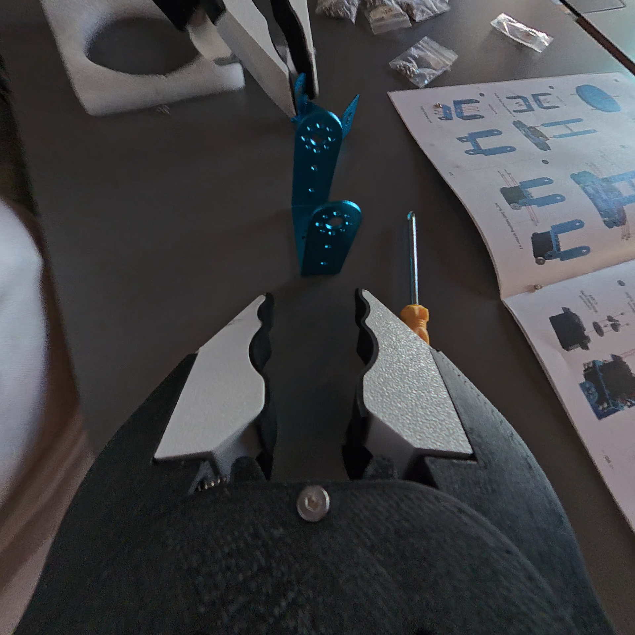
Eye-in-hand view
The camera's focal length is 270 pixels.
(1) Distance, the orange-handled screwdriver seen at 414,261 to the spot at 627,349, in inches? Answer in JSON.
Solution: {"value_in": 6.1}
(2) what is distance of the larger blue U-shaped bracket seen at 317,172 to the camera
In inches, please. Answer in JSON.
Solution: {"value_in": 6.1}
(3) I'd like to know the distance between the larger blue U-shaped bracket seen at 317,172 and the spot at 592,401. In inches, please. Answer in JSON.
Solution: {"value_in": 8.6}
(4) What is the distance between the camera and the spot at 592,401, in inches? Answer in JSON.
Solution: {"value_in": 6.5}
